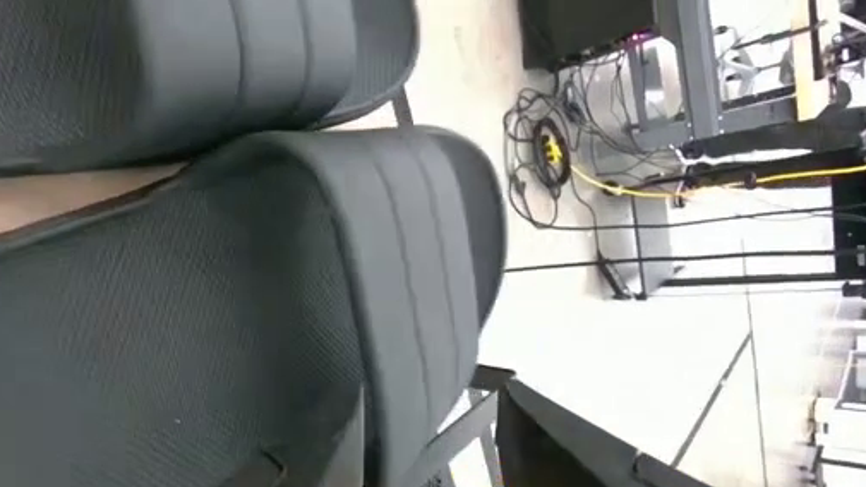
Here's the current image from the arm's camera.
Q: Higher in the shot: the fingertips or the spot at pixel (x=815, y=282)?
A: The spot at pixel (x=815, y=282) is higher in the shot.
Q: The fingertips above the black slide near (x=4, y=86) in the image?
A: No.
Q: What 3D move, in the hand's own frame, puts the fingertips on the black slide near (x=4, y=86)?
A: That's 7.7 cm to the left, 5.9 cm up and 1.0 cm forward.
